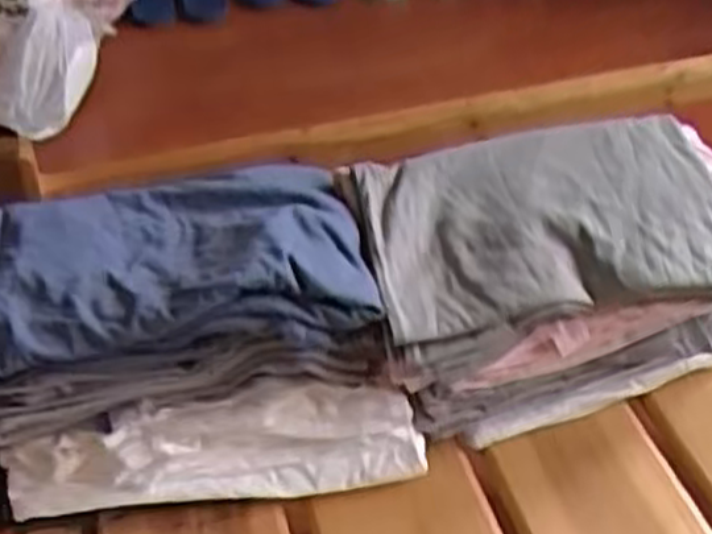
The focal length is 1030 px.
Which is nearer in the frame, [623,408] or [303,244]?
[303,244]

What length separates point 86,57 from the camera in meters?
1.71

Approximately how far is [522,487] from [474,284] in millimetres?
141

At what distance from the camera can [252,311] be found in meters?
0.61

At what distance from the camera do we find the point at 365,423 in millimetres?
668

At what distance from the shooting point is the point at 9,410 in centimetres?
61.7

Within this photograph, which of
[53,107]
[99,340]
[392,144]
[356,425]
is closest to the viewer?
[99,340]

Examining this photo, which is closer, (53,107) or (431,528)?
(431,528)

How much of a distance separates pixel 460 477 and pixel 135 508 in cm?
21.0

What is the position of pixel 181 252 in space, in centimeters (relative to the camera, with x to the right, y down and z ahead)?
(-11.1, -0.9, 66.1)

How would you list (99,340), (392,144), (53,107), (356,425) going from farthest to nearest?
(53,107), (392,144), (356,425), (99,340)

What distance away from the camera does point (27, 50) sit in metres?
1.58

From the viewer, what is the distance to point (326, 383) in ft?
2.16

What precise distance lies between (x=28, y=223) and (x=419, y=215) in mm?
257

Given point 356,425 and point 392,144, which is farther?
point 392,144

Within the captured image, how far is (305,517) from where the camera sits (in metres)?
0.65

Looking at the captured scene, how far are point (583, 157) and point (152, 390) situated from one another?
0.34 m

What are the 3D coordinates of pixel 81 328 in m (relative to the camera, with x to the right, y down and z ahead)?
(-0.158, 0.036, 0.601)

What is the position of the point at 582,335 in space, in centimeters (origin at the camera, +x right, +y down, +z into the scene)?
(15.0, 4.6, 67.5)

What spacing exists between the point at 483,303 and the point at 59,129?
129.1 centimetres

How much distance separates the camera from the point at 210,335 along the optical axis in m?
0.62

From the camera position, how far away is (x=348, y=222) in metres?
0.67

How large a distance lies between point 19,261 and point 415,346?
25.1 cm
